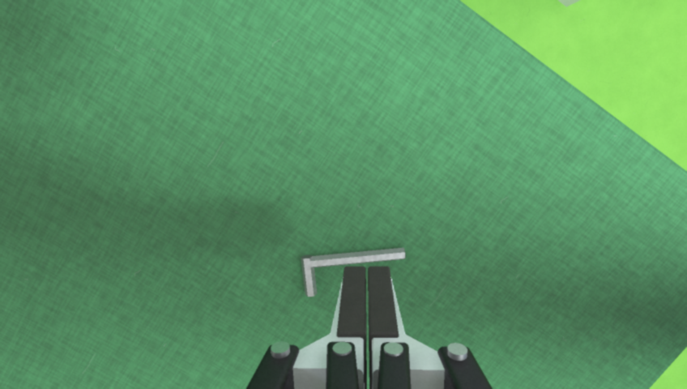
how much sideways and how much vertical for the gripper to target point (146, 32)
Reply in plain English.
About 11.6cm to the left and 10.0cm up.
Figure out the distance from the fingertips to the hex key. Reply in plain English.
I estimate 8.1cm.
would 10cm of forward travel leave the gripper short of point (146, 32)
no
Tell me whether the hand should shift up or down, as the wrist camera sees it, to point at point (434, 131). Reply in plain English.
Nudge it up.
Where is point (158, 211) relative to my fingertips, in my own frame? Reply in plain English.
Go 11.8cm to the left, 0.5cm up and 7.8cm forward.
